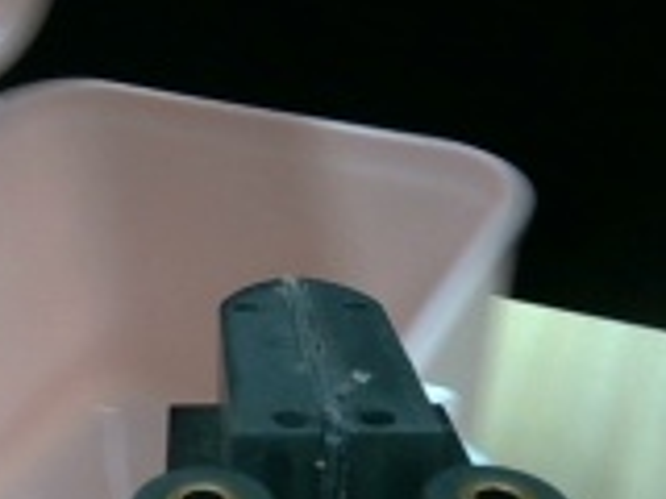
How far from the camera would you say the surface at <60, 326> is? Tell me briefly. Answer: It's about 30.8 centimetres away.
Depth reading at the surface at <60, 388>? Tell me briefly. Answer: 31.6 centimetres or so.
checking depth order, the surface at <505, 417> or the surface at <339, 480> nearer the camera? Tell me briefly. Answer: The closer one is the surface at <339, 480>.
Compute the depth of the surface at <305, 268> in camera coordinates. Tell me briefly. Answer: It's roughly 27.4 centimetres from the lens.
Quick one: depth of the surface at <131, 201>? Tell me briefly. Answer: Roughly 29.2 centimetres from the viewpoint.
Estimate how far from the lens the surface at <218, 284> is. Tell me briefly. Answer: Approximately 29.3 centimetres.
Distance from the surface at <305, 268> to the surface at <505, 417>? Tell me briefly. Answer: I get 10.9 centimetres.
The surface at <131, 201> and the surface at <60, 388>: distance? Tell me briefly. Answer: About 7.7 centimetres apart.
